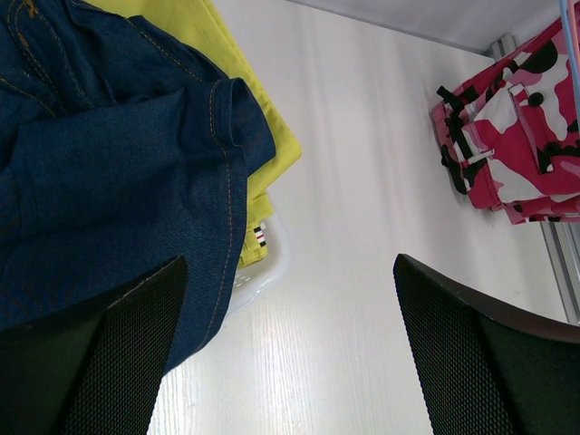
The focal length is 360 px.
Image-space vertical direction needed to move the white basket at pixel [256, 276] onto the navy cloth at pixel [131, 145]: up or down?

up

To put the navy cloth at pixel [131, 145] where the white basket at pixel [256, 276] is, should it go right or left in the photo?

right

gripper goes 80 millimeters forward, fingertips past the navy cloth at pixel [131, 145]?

no

